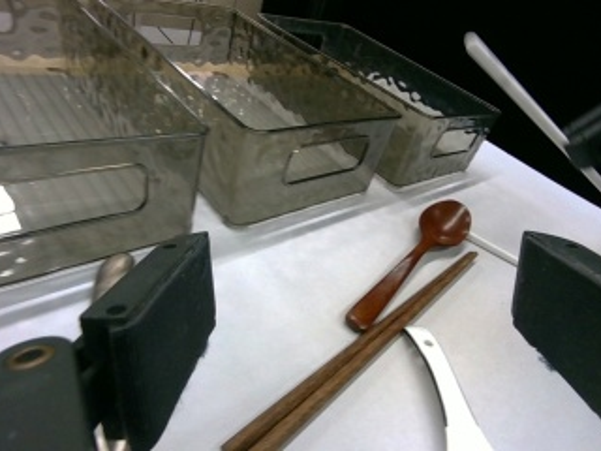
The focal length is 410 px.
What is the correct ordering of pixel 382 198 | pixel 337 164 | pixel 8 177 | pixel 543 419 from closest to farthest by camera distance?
pixel 8 177 → pixel 543 419 → pixel 337 164 → pixel 382 198

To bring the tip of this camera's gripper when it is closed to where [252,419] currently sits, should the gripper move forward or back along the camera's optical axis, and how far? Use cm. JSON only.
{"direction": "forward", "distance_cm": 7.2}

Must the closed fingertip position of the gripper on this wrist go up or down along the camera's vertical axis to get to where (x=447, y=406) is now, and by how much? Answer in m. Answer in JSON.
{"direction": "down", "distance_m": 0.085}

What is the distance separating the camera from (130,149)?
0.662 feet

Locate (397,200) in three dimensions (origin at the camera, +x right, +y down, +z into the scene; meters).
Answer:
(0.091, -0.024, 0.378)

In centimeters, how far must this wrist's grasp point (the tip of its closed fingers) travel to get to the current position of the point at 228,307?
14.0

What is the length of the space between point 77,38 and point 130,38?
0.063 metres

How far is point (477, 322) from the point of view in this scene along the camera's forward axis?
0.899 feet

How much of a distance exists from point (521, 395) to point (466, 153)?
27.7 centimetres

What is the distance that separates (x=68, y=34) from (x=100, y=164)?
24.6 centimetres

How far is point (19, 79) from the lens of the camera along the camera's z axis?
0.366 m

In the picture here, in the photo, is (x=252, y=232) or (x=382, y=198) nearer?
(x=252, y=232)

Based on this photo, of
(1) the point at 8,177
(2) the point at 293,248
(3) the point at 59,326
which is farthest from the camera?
(2) the point at 293,248

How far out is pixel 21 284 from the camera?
0.696 ft

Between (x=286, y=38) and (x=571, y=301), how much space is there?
0.435 metres

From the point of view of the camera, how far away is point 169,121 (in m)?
0.259

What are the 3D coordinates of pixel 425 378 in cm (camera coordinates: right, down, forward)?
(7.1, 8.7, 22.6)

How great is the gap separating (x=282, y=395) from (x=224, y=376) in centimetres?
3.0

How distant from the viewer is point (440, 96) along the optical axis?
1.592 ft

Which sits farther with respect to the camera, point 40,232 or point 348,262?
point 348,262

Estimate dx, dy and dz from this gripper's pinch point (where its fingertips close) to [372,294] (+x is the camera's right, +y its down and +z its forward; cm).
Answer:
(2.8, 3.6, 14.6)

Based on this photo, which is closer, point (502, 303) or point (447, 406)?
point (447, 406)

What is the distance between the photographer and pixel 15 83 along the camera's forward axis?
35.9cm

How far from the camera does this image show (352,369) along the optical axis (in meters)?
0.213

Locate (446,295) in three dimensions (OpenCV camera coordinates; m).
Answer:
(0.106, 0.051, 0.288)

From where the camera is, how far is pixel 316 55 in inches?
16.31

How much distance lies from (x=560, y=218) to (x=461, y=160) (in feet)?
0.442
